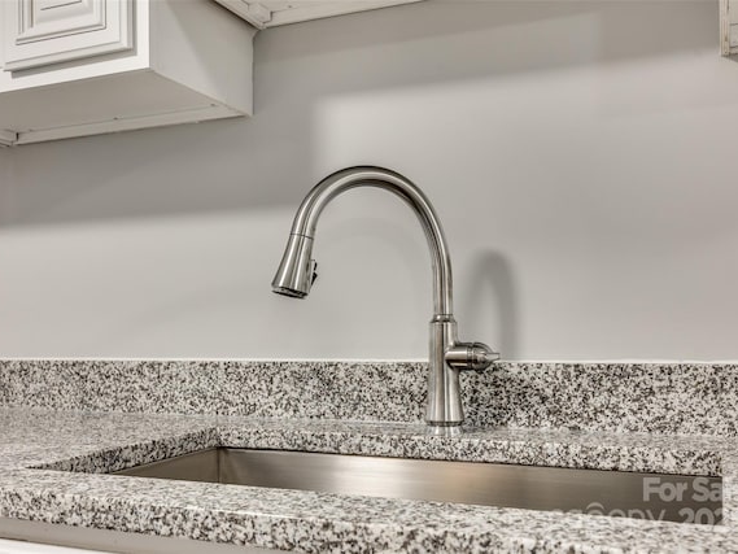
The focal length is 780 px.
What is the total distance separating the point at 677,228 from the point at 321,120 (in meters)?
0.61

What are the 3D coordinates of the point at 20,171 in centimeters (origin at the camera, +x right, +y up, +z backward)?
(-72, 22, -161)

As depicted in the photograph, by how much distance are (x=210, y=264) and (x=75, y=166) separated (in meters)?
0.38

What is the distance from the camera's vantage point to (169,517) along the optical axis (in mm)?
682

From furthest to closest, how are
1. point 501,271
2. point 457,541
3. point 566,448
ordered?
1. point 501,271
2. point 566,448
3. point 457,541

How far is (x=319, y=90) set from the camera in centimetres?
135

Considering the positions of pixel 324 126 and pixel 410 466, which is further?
pixel 324 126

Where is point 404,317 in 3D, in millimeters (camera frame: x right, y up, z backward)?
(57, -65, -1269)

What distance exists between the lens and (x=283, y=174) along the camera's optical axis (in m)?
1.37

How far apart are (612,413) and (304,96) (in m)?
0.73

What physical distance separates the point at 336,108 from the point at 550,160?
0.38m

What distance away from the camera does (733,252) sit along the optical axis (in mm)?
1092

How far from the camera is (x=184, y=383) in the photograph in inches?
55.0

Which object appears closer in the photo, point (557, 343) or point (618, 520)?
point (618, 520)

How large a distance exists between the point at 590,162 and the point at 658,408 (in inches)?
14.6

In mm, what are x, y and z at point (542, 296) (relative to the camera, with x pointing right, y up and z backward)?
(264, -30, -1187)

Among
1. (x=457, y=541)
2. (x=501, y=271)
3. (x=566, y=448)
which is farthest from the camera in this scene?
(x=501, y=271)

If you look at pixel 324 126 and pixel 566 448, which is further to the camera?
pixel 324 126

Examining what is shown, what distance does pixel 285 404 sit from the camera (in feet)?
4.31

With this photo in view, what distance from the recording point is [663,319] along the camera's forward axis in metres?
1.12

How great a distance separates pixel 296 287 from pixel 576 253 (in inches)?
16.9

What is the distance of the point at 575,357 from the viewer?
116 centimetres

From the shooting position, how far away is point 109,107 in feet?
4.48
